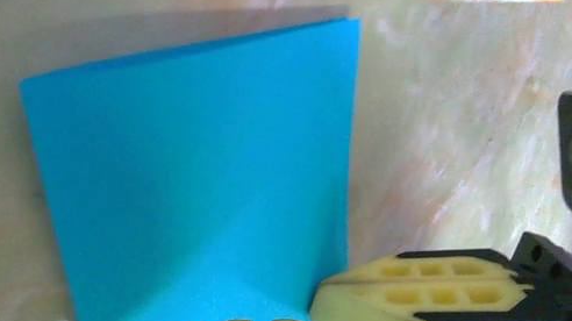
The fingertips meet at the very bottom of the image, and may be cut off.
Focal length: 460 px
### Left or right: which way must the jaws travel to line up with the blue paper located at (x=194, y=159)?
Left

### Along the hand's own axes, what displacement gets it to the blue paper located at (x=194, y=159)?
Left 16 mm, up 23 mm, forward 25 mm

